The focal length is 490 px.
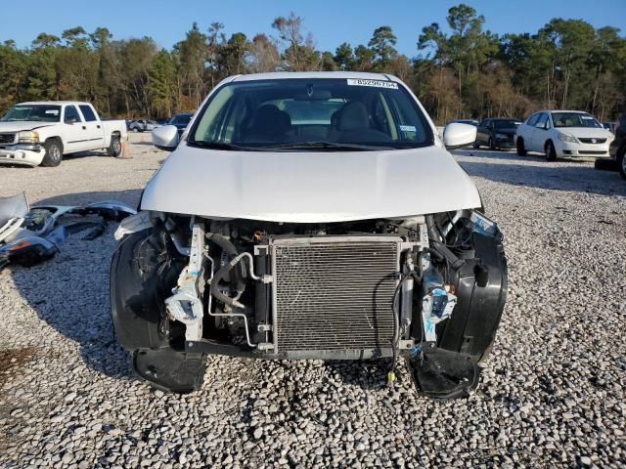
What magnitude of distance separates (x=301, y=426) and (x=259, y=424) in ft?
0.72

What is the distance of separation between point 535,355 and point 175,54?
2984 inches

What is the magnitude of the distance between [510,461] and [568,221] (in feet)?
18.7

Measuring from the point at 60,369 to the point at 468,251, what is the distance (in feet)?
8.46

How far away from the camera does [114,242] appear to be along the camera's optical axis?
5828 millimetres

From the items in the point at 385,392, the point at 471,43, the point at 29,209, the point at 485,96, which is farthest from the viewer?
the point at 471,43

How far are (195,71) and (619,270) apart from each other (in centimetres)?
6477

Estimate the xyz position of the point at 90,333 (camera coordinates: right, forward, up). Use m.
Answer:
(-1.61, 3.57, -0.72)

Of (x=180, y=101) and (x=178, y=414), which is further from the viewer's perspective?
(x=180, y=101)

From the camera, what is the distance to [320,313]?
2.47 meters

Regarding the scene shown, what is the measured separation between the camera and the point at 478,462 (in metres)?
2.29

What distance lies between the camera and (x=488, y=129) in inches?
817

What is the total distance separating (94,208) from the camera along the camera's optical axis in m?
6.77

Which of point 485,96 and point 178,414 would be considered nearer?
point 178,414

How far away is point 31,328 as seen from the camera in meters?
3.69

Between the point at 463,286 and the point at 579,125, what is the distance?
578 inches

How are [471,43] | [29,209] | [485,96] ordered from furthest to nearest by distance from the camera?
[471,43], [485,96], [29,209]

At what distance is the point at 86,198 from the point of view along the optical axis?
8961 mm

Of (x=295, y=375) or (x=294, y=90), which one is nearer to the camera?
(x=295, y=375)

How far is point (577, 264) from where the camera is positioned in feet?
16.9

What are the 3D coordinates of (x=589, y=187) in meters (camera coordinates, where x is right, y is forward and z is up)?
(5.73, 10.24, 0.98)

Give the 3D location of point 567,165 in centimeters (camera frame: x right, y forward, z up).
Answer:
(733, 1420, 198)

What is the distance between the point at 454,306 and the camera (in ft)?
8.38
